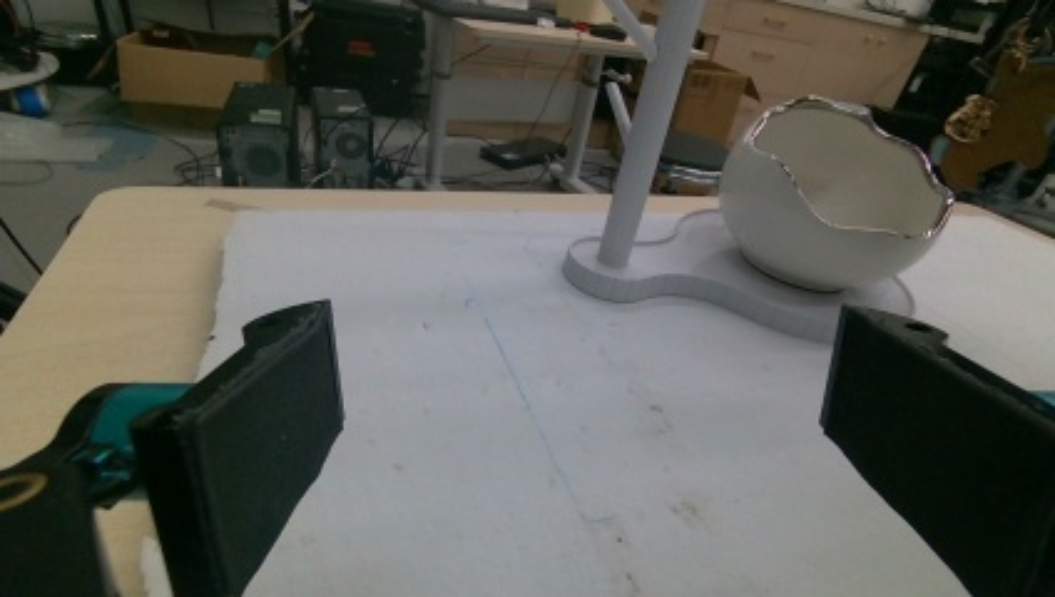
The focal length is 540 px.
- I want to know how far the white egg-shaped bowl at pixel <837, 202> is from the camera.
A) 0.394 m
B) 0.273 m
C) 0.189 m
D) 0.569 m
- A)
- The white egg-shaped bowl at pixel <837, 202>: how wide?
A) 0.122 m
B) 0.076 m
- A)
